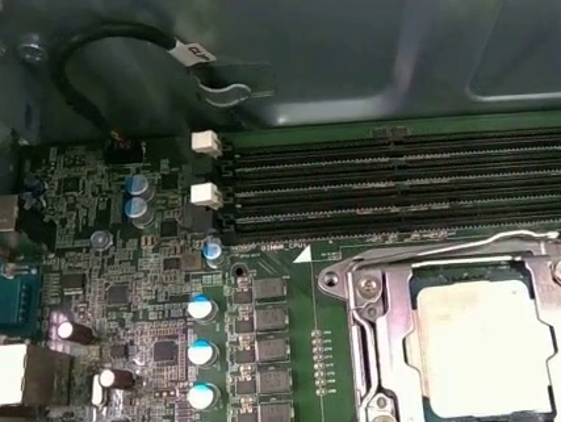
**distance from camera to the motherboard near [149, 320]? Round it.**
about 18 cm

**Measure the straight-line distance from the motherboard near [149, 320] to the socket near [480, 349]. Round it.**
about 11 cm

**camera to the socket near [480, 349] distance pls
Round it.**
about 16 cm

**Is the spot at [192, 230] nearer to the camera than the spot at [507, 295], or the other way round?**
the spot at [507, 295]

